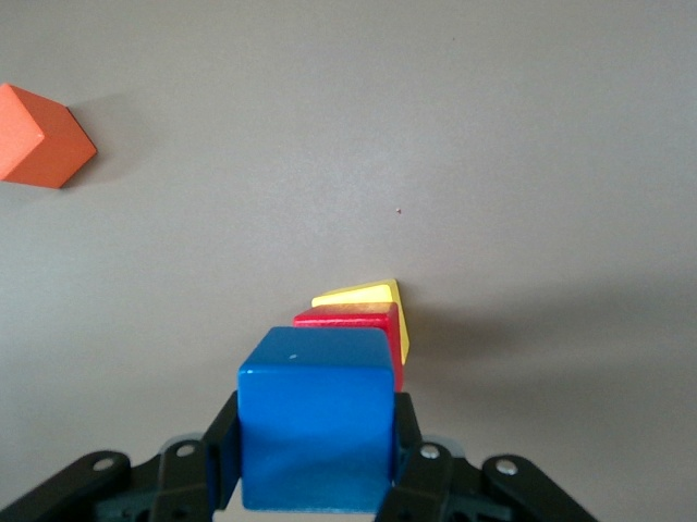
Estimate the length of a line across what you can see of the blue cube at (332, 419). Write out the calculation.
Physical size ~ 5.0 cm
Edges: (238, 418), (394, 421)
Size in the image = sqrt((394 - 238)**2 + (421 - 418)**2) = 156 px
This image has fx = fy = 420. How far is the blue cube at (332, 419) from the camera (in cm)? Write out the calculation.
Distance from the camera = focal length * physical size / size in the image = 420 * 5.0 / 156 = 13.5 cm
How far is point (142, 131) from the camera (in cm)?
33.1
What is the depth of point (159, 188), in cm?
33.1
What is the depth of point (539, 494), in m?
0.10
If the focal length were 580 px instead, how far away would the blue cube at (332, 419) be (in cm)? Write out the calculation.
Distance from the camera = focal length * physical size / size in the image = 580 * 5.0 / 156 = 18.6 cm
